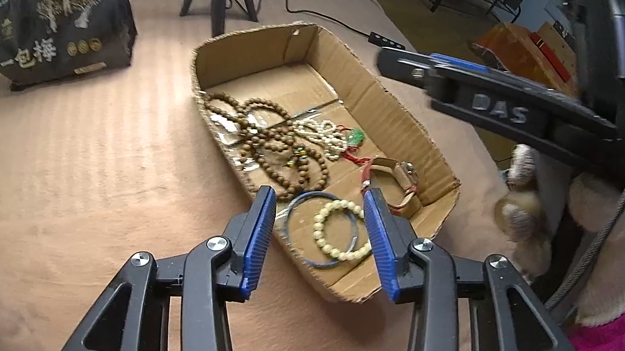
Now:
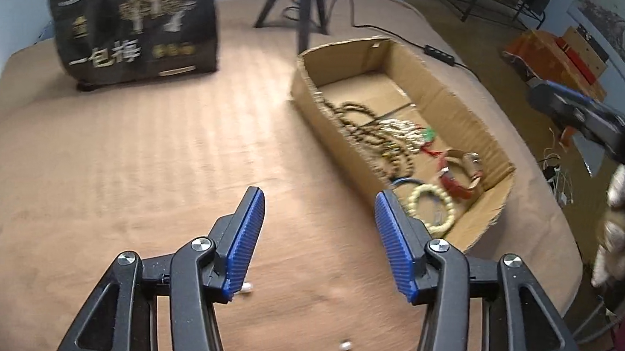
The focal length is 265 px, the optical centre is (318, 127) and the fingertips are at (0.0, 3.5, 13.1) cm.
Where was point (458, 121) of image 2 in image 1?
[392, 123]
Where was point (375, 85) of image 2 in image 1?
[296, 78]
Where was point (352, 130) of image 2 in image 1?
[251, 133]
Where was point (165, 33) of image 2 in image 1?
[76, 30]
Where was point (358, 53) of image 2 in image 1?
[276, 42]
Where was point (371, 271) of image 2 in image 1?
[266, 298]
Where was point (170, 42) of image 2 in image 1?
[80, 38]
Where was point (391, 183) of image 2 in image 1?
[294, 198]
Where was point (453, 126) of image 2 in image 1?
[385, 129]
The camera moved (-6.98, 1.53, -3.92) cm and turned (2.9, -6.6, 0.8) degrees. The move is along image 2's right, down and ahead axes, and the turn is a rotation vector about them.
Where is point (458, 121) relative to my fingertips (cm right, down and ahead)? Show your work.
Match in image 1: (392, 123)
Lens distortion: too large to triangulate
Estimated depth ≈ 30.5 cm
Right of the camera ≈ 18.0 cm
Down from the camera ≈ -0.8 cm
Offset = (right, down, depth) - fingertips = (18.0, -0.8, 30.5) - (0.0, 3.5, 13.1) = (18.0, -4.3, 17.4) cm
Would closing now pinch that exact spot? no
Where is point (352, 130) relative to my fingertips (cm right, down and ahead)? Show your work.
Match in image 1: (251, 133)
Lens distortion: small
With the camera's turn undone = (251, 133) rotated by (-2.9, 6.6, -0.8) degrees = (283, 147)
Disparity in x = 283 - 352 = -69 px
Pixels from centre = 283 - 318 = -35 px
Depth = (focal length · move right - pixels from centre · move ahead) / disparity = (265 · (-6.98) - (-35) · (-3.92)) / (-69) = (-1849.7 - 137.2) / (-69) = -1986.9 / (-69) = 28.8 cm
Right of the camera = (x - centre x) · depth / focal length = (352 - 318) · 28.8 / 265 = 3.7 cm
Down from the camera = (y - centre y) · depth / focal length = (130 - 127) · 28.8 / 265 = 0.3 cm
Offset = (right, down, depth) - fingertips = (3.7, 0.3, 28.8) - (0.0, 3.5, 13.1) = (3.7, -3.2, 15.7) cm
Would closing now pinch that exact spot? no
